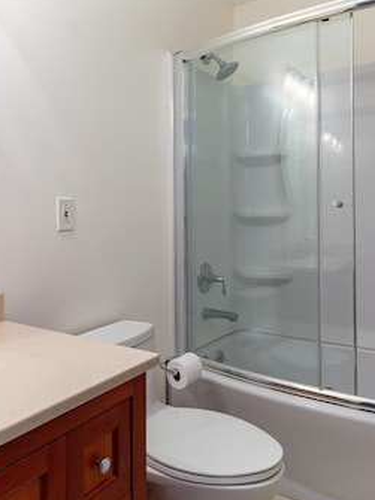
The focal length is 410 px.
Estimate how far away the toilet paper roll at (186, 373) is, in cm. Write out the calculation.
Edges: (167, 379), (202, 362)
True size ≈ 13.8 cm
Size in the image = sqrt((202 - 167)^2 + (379 - 362)^2) = 39 px
Distance = focal length * true size / size in the image = 410 * 13.8 / 39 = 145.1 cm
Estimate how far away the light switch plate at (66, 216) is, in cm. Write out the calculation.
Edges: (64, 197), (65, 232)
True size ≈ 12.3 cm
Size in the image = sqrt((65 - 64)^2 + (232 - 197)^2) = 35 px
Distance = focal length * true size / size in the image = 410 * 12.3 / 35 = 144.1 cm
